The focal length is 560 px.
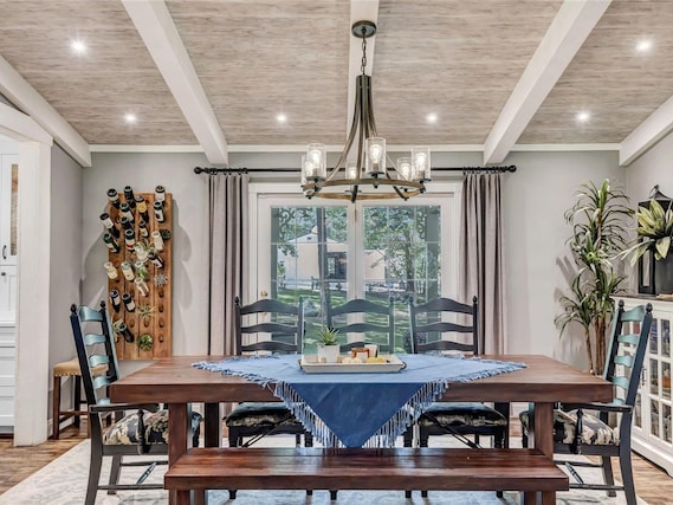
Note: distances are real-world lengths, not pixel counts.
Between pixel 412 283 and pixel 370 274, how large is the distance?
39 centimetres

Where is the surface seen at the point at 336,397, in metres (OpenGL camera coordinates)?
(0.00, -0.63, -2.41)

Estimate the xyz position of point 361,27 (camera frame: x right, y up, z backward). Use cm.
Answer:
(14, 129, -319)

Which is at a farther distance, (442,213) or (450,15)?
(442,213)

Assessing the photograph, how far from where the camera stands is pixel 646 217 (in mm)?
3743

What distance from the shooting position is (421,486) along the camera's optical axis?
2199 millimetres

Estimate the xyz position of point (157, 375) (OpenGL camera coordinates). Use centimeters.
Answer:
(-85, -59, -267)

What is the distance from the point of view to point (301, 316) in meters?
3.64

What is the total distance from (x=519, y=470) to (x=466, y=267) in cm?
271

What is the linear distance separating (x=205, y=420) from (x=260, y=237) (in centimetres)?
239

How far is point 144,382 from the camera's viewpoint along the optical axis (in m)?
2.49

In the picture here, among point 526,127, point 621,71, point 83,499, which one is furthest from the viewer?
point 526,127

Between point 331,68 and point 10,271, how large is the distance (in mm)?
3095

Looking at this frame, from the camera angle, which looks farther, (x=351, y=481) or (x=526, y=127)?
(x=526, y=127)

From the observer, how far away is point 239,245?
4.89 metres

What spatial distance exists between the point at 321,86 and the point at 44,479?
317cm

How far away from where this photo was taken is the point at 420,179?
2851mm

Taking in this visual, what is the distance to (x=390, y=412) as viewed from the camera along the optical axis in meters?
2.38

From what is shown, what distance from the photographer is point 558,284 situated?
195 inches

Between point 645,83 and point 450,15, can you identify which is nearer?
point 450,15

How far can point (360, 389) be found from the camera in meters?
2.41

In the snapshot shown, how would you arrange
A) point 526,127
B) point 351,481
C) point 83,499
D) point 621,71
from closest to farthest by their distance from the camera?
point 351,481 → point 83,499 → point 621,71 → point 526,127

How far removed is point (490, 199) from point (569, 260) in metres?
0.92
